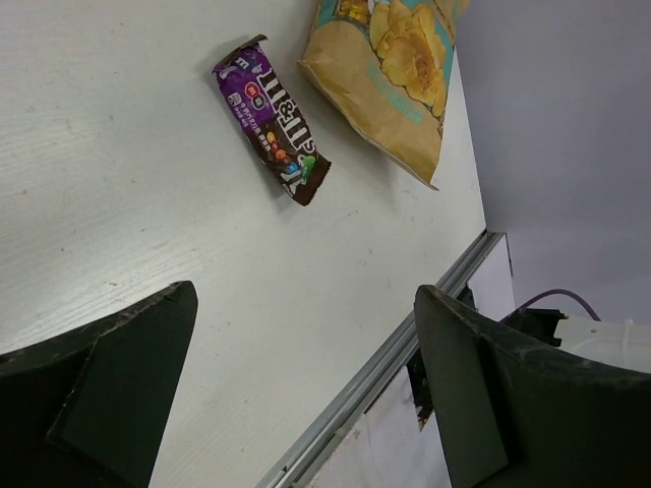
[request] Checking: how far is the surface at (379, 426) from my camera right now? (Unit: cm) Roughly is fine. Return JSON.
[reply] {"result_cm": 44}
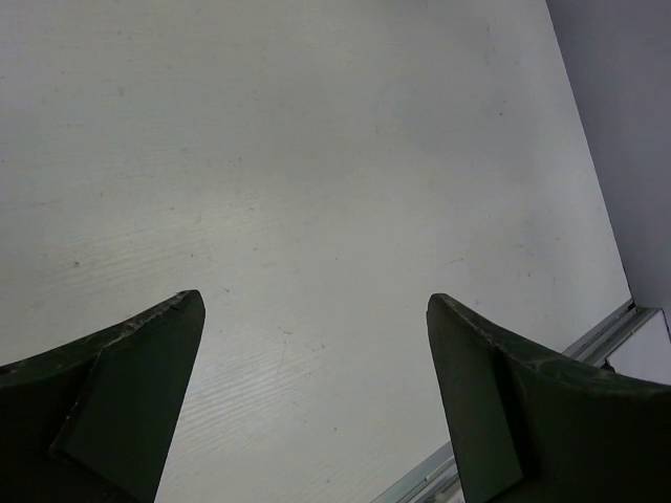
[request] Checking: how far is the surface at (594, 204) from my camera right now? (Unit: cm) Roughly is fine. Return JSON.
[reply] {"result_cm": 59}
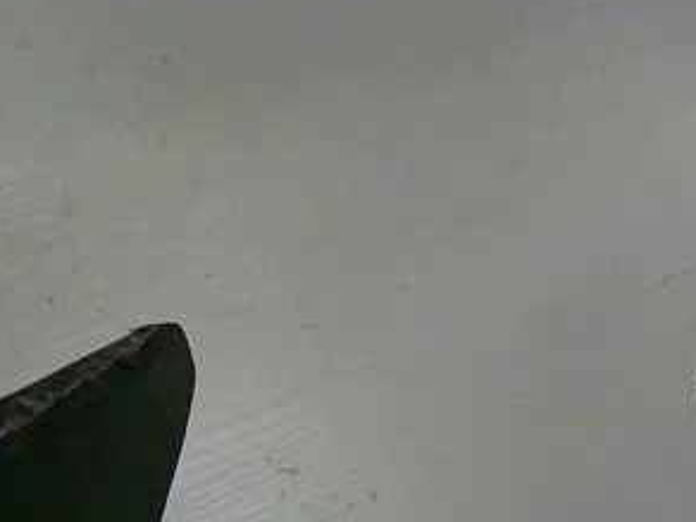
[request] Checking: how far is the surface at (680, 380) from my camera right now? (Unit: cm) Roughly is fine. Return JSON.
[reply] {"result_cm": 40}
